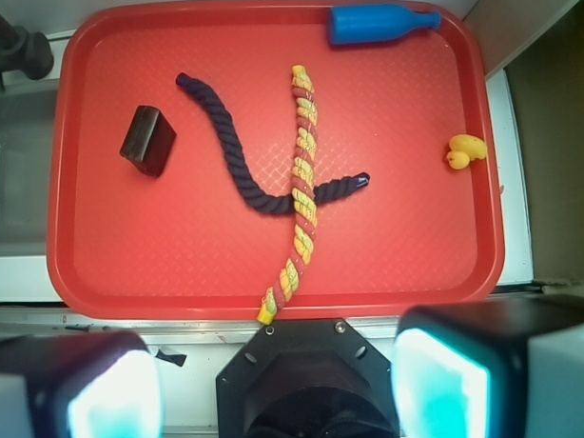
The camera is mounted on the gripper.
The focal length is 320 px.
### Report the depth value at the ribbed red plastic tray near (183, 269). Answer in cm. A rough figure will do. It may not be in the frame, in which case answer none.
28 centimetres

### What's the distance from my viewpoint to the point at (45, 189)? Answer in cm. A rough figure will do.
28 centimetres

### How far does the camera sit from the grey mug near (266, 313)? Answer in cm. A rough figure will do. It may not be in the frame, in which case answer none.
none

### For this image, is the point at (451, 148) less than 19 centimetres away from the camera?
No

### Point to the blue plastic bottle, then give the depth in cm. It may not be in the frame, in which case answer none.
(377, 25), 30 centimetres

